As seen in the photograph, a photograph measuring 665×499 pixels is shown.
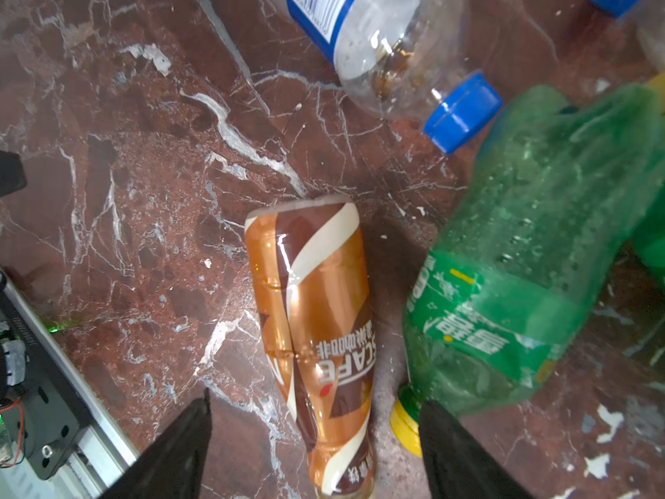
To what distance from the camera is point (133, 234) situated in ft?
0.695

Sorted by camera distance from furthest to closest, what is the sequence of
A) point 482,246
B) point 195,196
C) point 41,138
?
1. point 41,138
2. point 195,196
3. point 482,246

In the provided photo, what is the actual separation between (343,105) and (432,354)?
14.4cm

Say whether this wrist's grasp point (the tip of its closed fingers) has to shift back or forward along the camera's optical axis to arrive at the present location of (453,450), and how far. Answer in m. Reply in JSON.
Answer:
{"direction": "back", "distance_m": 0.021}

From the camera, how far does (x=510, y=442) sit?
0.158m

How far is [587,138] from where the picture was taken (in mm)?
100

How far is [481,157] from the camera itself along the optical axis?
126 mm

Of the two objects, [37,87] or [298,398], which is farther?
[37,87]

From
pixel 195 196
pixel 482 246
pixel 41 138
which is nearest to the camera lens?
pixel 482 246

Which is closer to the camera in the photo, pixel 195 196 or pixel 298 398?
pixel 298 398

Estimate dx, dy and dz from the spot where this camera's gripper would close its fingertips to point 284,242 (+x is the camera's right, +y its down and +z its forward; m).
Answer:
(-0.012, -0.054, 0.024)

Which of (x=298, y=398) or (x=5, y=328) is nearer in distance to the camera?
(x=298, y=398)

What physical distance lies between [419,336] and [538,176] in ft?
0.237

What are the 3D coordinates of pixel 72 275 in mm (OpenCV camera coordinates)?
(-225, 21, 225)

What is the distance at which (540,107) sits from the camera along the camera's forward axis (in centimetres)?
11.0

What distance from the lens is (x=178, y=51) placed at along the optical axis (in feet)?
0.676

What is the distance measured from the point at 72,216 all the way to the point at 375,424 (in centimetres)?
28.6

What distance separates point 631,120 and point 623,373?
4.72 inches

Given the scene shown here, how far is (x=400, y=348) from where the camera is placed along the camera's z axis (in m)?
0.171

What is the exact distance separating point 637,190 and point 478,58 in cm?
10.7

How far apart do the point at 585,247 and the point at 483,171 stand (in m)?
0.042

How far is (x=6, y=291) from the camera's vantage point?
0.781 ft

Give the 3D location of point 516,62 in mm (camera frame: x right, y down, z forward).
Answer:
(99, -95, 161)

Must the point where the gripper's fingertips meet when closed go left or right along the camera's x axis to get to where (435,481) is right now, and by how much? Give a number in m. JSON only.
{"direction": "right", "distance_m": 0.038}

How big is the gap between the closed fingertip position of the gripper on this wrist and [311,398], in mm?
35

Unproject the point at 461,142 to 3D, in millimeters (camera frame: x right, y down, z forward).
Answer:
(59, -46, 135)

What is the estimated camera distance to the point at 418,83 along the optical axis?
5.11 inches
